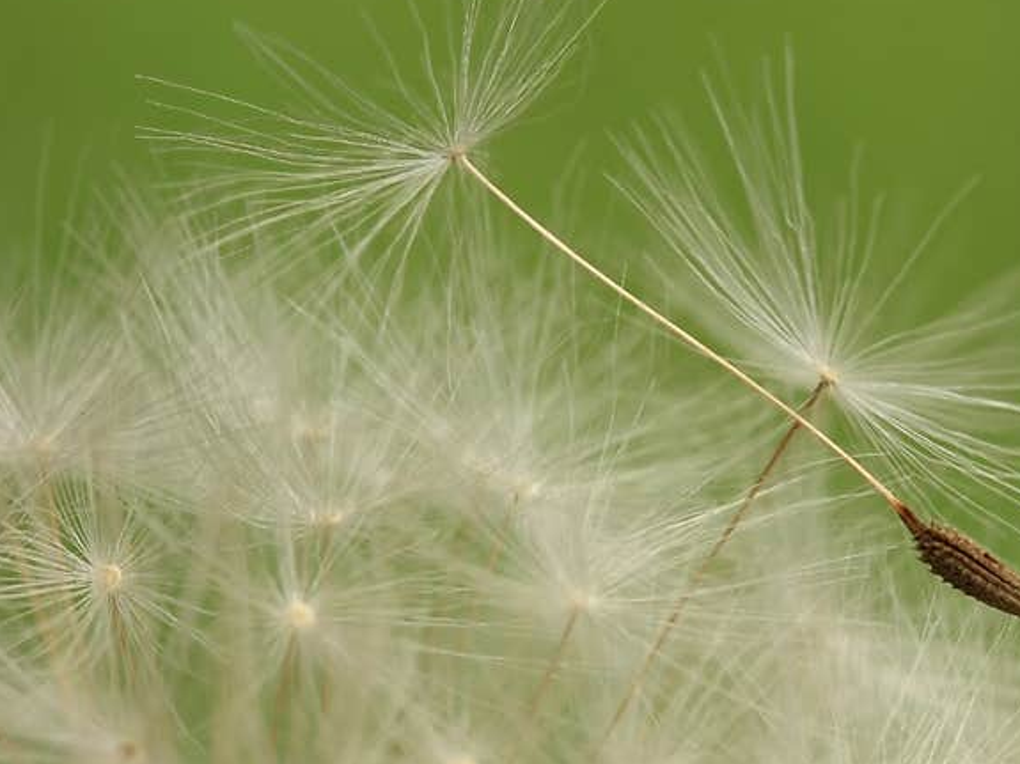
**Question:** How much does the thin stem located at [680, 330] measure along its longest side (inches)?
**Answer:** 0.4 inches

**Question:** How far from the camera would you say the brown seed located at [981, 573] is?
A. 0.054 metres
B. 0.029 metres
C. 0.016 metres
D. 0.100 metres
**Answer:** A. 0.054 metres

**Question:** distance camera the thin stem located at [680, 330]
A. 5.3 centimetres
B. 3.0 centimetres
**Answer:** A. 5.3 centimetres

